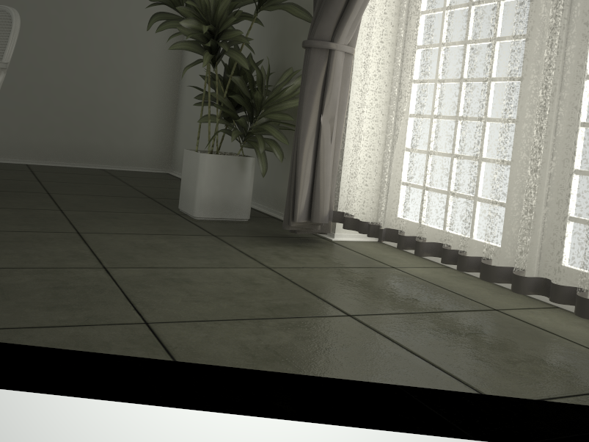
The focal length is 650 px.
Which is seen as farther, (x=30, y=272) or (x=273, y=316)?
(x=30, y=272)

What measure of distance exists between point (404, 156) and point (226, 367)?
1340mm

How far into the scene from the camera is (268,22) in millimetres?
4105

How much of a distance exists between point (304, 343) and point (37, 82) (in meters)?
4.44

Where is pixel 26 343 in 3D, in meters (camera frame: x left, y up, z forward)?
(0.60, -0.27, 1.47)

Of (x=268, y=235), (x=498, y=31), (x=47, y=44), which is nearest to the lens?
(x=498, y=31)

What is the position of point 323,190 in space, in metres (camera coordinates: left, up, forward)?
(-0.13, 0.14, 2.97)

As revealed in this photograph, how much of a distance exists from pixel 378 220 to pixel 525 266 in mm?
882

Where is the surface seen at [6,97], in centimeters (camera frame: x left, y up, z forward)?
(237, 101, 519)

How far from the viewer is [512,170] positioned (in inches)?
84.6

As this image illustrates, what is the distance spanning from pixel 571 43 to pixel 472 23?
44 cm

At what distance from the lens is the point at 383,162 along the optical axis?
111 inches

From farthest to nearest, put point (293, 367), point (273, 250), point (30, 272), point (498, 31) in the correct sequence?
point (273, 250) > point (498, 31) > point (30, 272) > point (293, 367)

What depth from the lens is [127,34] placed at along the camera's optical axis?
5525mm

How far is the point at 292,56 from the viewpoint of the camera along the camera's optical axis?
3780 mm

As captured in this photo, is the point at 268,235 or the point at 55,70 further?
the point at 55,70

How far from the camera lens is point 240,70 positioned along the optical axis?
12.3 feet

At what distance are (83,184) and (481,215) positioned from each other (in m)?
2.97

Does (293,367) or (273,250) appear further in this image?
(273,250)

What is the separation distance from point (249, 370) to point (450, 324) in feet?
2.13

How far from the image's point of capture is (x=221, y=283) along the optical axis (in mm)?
2188

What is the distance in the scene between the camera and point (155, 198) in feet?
13.4

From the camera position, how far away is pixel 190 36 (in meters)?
3.10
